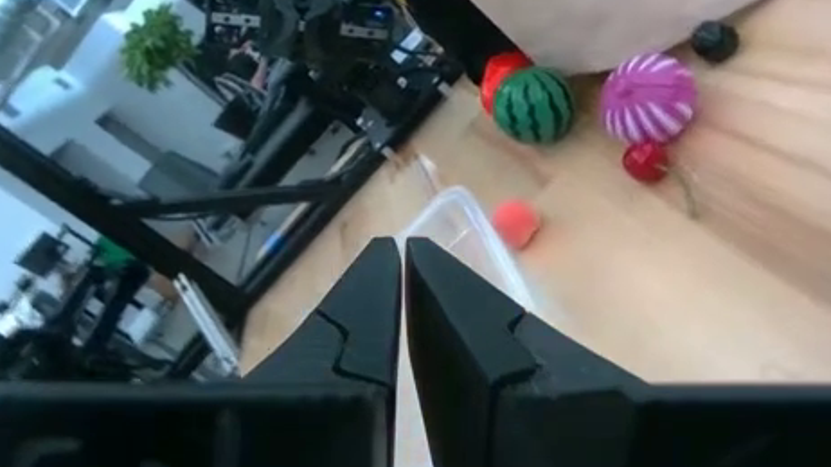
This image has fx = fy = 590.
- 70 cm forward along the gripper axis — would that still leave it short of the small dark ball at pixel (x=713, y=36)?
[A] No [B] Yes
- A
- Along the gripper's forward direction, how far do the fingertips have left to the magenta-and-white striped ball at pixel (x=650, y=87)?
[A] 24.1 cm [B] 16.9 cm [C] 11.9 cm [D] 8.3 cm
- A
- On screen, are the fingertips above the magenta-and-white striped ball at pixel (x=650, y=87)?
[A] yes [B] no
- B
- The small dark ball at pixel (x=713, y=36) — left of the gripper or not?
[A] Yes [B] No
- B
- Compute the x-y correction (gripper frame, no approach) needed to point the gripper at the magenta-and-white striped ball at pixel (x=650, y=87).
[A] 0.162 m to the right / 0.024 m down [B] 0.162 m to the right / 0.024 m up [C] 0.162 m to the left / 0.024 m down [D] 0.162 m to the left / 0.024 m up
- A
